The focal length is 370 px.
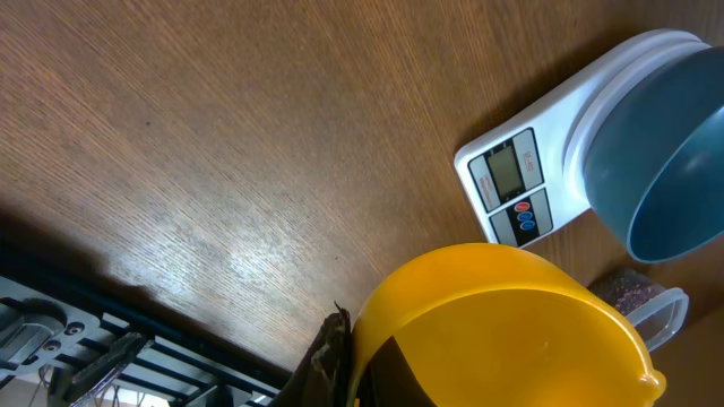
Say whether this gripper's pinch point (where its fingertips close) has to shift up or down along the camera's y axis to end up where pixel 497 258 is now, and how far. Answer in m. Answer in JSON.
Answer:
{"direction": "up", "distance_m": 0.021}

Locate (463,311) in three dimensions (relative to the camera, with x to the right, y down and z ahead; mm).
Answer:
(29, 31, 106)

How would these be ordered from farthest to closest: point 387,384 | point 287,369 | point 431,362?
point 287,369, point 431,362, point 387,384

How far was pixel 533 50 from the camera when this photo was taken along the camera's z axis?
26.4 cm

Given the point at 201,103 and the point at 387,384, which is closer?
the point at 387,384

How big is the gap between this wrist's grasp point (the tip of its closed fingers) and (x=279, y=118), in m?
0.168

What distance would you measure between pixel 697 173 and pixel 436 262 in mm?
364

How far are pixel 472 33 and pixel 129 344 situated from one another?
1.048 feet

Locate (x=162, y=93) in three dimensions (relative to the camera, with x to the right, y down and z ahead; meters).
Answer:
(-0.109, -0.060, 0.198)

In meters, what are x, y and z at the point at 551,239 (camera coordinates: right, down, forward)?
(0.216, 0.040, 0.418)

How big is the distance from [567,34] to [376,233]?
210 millimetres

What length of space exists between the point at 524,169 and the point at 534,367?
0.228 metres

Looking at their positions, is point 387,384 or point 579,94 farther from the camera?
point 579,94

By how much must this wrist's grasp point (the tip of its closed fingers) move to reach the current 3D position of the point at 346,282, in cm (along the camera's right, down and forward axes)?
(-1.4, 3.9, 24.5)

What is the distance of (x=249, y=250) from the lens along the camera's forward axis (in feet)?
0.920

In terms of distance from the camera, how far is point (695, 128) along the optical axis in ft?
0.686

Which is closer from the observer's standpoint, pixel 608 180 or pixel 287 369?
pixel 608 180

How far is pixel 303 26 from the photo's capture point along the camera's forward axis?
204 mm

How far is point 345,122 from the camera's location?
24.7 centimetres

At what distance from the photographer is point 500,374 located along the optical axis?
0.109m

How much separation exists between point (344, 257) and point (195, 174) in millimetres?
142

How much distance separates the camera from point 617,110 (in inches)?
10.42

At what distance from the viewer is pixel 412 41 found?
0.753 ft

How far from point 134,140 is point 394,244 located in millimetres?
215

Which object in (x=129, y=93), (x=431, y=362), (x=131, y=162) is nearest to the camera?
(x=431, y=362)

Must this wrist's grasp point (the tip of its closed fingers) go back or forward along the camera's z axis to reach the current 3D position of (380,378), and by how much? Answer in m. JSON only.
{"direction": "back", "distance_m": 0.033}

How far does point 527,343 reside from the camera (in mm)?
105
